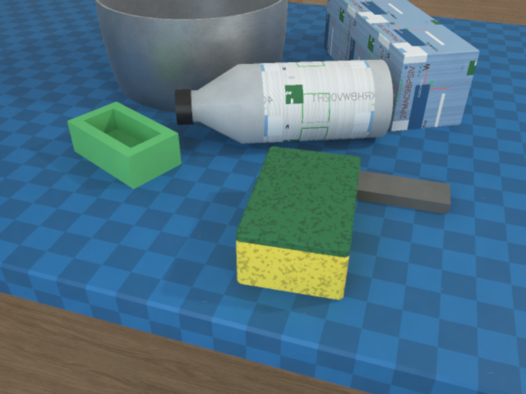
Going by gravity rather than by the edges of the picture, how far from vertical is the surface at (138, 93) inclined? 12 deg
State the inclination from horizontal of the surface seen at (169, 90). 81 deg
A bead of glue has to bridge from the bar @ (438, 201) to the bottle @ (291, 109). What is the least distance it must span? 1.6 inches
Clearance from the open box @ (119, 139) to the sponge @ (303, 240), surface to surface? 3.2 inches
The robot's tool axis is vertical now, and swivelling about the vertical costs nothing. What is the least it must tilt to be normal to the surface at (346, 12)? 90 deg
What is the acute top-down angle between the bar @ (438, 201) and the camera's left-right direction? 15 deg
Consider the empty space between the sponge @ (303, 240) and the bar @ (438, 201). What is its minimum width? 0.2 inches
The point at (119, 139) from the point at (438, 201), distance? 10.2 inches
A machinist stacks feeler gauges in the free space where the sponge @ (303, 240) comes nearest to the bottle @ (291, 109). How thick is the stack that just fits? 1.9 inches
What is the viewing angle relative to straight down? 53 deg
